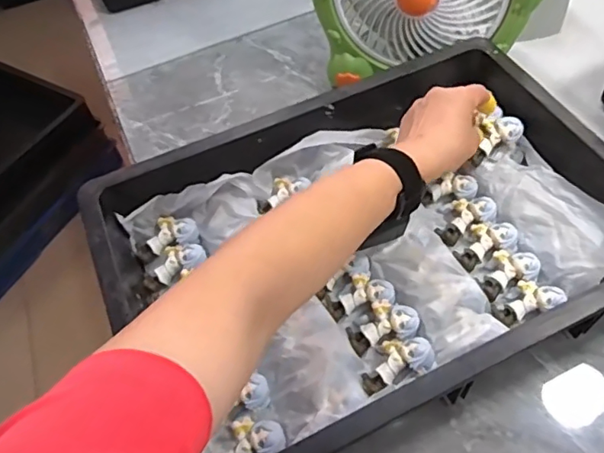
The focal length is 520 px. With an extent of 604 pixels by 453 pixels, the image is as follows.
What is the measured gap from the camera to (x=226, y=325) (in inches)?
11.84

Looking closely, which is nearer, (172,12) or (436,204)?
(436,204)

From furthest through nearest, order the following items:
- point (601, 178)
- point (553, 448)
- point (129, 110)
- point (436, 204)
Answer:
point (129, 110) > point (436, 204) > point (601, 178) > point (553, 448)

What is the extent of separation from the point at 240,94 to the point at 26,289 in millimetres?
1429

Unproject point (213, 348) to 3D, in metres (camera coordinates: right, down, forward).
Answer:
(-0.049, 0.068, 0.296)

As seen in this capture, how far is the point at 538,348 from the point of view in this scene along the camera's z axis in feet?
1.465

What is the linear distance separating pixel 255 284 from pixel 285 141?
9.70 inches

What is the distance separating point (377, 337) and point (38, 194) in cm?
167.1

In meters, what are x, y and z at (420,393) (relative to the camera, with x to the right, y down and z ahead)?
(0.082, 0.114, 0.354)

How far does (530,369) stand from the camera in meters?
0.441

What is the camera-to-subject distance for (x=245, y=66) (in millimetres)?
728

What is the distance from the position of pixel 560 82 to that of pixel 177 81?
0.509m

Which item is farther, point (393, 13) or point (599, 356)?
point (393, 13)

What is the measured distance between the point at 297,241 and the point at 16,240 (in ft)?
5.717

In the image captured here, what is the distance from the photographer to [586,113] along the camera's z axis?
613mm

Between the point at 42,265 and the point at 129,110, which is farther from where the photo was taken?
the point at 42,265

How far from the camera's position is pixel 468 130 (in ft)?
1.465

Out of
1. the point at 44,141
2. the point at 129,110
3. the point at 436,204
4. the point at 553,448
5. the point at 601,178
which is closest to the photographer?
the point at 553,448

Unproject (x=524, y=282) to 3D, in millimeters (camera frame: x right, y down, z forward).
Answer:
(200, 50, 459)

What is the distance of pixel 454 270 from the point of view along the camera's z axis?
46.9cm

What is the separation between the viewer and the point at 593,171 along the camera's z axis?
1.532ft

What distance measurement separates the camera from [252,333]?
0.323 metres

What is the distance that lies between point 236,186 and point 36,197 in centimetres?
150.9
